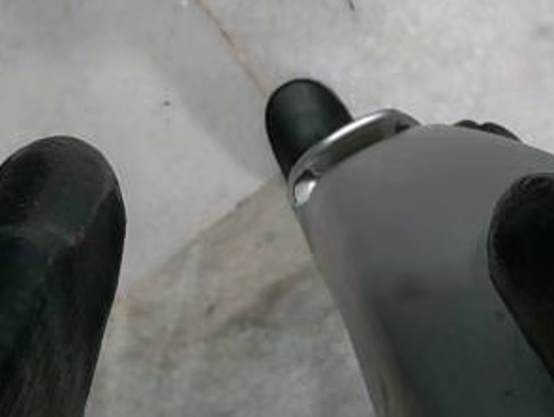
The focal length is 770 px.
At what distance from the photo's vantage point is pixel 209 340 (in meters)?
0.643

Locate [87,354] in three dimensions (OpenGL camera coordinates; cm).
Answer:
(-2.2, -1.7, -9.1)

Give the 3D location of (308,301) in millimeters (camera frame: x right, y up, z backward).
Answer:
(26, -76, -633)

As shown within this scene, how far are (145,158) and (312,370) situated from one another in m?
0.223

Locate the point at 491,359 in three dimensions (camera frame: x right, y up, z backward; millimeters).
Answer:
(29, -21, -106)

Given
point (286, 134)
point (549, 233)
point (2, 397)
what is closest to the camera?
point (2, 397)

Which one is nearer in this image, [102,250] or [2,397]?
[2,397]

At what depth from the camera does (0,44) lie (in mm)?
612

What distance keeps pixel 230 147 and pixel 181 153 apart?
4.0 cm

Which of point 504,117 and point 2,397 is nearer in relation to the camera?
point 2,397

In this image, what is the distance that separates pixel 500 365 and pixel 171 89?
0.530 metres

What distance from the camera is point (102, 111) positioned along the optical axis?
61.6 centimetres

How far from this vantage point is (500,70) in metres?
0.597

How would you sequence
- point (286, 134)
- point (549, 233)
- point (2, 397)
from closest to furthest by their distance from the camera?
point (2, 397) < point (549, 233) < point (286, 134)

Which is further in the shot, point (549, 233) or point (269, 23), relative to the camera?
point (269, 23)

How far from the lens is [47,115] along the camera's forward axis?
619 millimetres

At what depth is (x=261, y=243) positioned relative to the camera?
625mm

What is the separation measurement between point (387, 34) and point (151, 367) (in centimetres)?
33.5

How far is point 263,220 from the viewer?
2.041 ft

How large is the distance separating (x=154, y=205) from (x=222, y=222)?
0.187ft

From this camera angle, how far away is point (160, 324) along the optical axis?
25.32 inches

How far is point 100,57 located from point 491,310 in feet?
1.772

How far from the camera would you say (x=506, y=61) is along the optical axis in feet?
1.952
